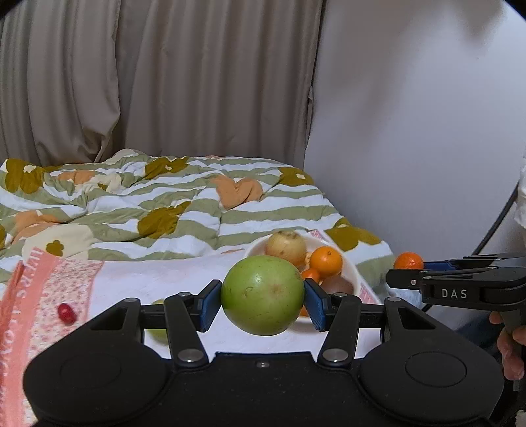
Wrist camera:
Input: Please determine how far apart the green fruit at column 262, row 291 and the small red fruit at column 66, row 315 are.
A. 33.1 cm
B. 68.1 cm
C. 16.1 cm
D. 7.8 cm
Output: A. 33.1 cm
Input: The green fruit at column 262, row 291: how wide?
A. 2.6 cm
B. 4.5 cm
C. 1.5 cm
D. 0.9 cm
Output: B. 4.5 cm
